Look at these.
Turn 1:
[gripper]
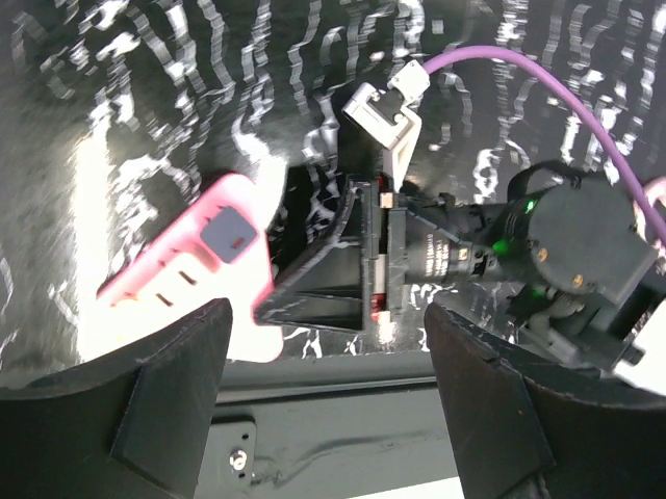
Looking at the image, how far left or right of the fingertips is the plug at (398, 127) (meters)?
right by 0.041
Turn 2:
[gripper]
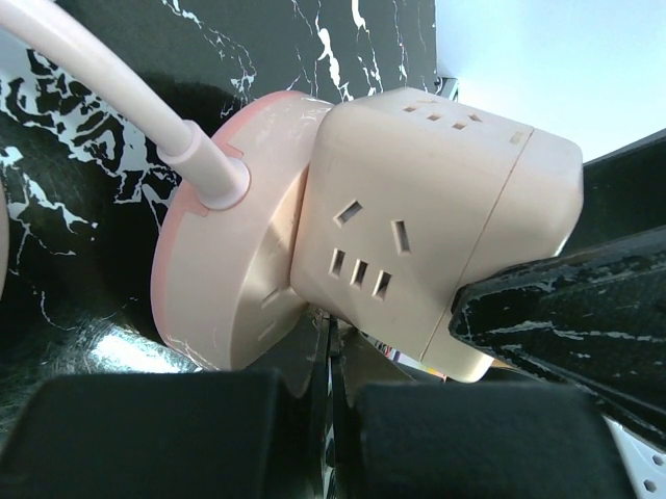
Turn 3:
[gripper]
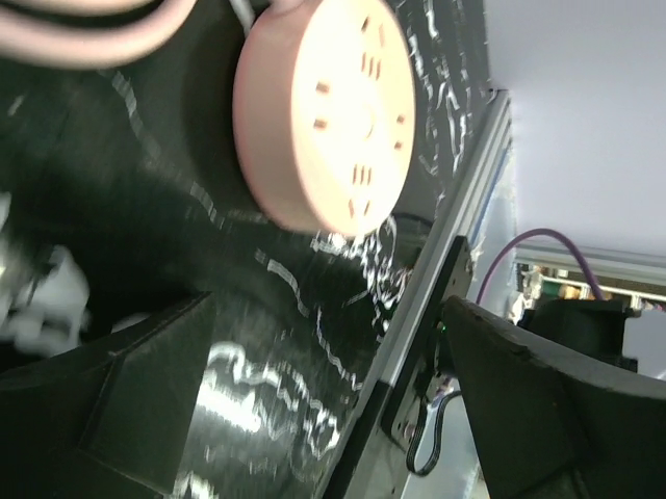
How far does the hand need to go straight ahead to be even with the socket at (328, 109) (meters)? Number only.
0.055
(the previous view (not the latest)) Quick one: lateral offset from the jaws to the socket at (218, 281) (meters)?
left by 0.027
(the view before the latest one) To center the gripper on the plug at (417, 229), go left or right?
right
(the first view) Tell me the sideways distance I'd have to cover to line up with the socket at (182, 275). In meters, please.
left by 0.094
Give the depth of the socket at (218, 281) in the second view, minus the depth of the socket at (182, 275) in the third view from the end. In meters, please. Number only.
-0.154
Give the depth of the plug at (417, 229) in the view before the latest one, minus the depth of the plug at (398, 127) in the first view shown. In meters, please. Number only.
-0.166
